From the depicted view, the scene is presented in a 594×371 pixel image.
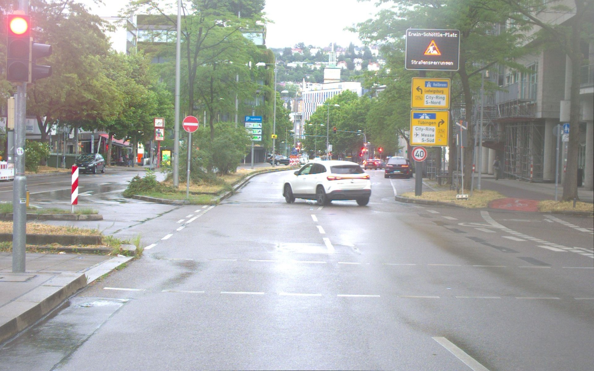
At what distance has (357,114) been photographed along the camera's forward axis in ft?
137

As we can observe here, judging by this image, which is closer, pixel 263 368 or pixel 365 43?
pixel 263 368

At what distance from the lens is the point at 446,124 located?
41.7 meters

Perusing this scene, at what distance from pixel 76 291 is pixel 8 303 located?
1.51m

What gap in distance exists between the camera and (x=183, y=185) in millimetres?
42443

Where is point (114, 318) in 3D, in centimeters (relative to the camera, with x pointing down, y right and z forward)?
(133, -177, 1037)

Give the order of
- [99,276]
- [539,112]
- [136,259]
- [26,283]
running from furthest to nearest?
[539,112] > [136,259] > [99,276] > [26,283]

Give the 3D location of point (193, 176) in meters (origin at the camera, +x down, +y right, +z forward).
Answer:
(-0.24, -4.65, 48.53)

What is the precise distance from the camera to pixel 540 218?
31613 mm

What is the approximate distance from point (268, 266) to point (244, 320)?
17.0ft

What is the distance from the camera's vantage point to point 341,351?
28.9 ft

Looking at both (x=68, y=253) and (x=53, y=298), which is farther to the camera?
(x=68, y=253)

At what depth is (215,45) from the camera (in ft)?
166

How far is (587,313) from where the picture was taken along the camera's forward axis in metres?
11.4

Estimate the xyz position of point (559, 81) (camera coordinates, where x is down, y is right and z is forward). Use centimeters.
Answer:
(-618, 1642, 6575)

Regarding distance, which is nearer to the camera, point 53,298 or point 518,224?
point 53,298

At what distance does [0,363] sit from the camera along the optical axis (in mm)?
8316

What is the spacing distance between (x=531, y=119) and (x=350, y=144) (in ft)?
113

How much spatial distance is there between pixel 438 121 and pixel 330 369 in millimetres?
34303

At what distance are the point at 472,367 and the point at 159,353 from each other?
250 centimetres

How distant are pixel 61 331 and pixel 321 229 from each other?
49.9 ft

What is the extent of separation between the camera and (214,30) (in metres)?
50.9

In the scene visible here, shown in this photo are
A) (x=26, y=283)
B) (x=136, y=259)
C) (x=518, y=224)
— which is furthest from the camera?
(x=518, y=224)
